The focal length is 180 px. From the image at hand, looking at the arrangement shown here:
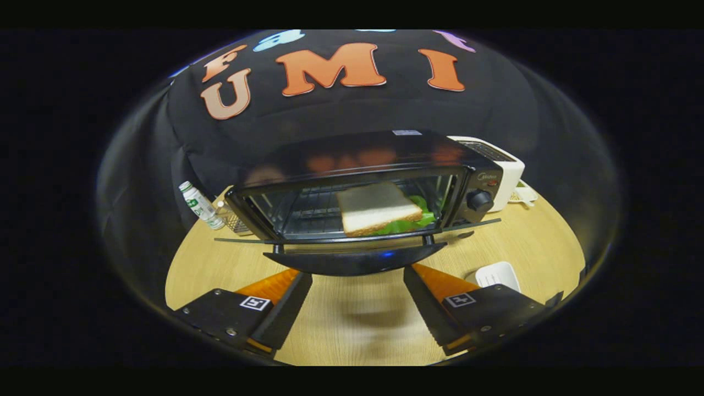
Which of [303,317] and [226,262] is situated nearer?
[303,317]

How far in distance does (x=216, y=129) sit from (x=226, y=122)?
0.079m

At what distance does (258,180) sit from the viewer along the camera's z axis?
0.218m

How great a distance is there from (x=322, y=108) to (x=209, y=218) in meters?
0.539

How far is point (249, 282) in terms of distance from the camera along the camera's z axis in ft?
0.912

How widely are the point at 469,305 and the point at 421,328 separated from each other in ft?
0.610

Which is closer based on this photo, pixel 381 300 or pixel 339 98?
pixel 381 300

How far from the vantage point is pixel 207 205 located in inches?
15.72

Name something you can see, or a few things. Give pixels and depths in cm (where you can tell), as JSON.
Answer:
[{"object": "small white bottle", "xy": [201, 206]}, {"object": "white toaster", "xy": [506, 164], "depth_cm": 25.1}, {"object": "wooden table", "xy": [352, 324], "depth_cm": 20.4}, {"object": "black toaster oven", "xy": [357, 159]}, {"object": "sandwich", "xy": [376, 208]}, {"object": "white dish", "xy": [498, 275], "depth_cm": 18.8}]

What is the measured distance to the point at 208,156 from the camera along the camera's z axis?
61.8 cm

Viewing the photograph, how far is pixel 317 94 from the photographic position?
472 mm

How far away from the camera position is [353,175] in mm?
192

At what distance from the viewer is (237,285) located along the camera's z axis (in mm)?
268

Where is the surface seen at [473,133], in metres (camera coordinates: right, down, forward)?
(0.460, -0.321, 0.543)

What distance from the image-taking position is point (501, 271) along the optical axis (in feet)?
0.617

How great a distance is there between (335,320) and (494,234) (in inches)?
15.40

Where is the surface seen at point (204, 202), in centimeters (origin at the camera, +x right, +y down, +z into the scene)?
(-44.7, -1.1, 39.0)

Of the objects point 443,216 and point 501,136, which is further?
point 501,136
